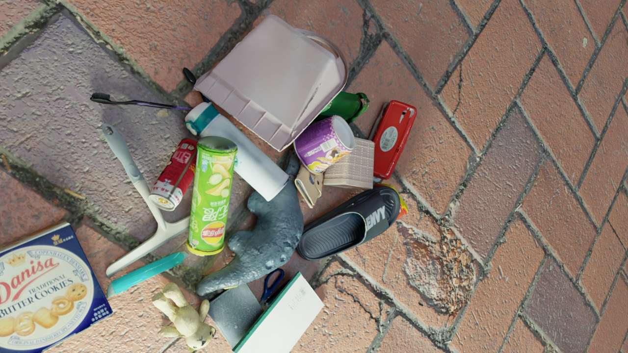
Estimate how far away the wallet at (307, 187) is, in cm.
98.3
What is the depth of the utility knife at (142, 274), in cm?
83.9
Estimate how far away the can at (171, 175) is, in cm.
81.8
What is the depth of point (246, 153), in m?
0.832
